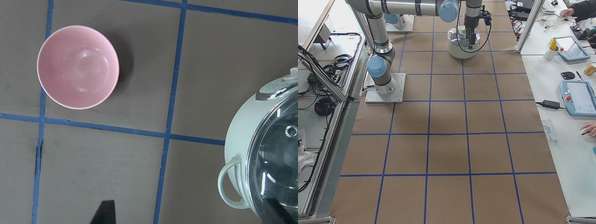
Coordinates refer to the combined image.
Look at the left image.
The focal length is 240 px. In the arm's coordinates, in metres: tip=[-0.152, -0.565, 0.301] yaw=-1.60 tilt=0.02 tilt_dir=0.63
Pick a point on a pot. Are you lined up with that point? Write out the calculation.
Pot: pixel (239, 128)
Where the gripper would land: (176, 133)
Error right in the picture ≈ 0.097 m
Error up in the picture ≈ 0.021 m
Picture right, in the arm's axes = (cos(yaw), sin(yaw)) = (cos(-1.60), sin(-1.60)) = (-0.029, -1.000)
Picture up, in the arm's axes = (-sin(yaw), cos(yaw)) = (1.000, -0.029)
Move = error right · picture right + error up · picture up = 0.097 · (-0.029, -1.000) + 0.021 · (1.000, -0.029) = (0.018, -0.098) m
Target = tip + move = (-0.152, -0.565) + (0.018, -0.098) = (-0.134, -0.663) m
Distance to move = √(0.018² + (-0.098)²) = 0.100 m
Lined up (within 0.02 m)? 0.100 ≥ 0.02, so no
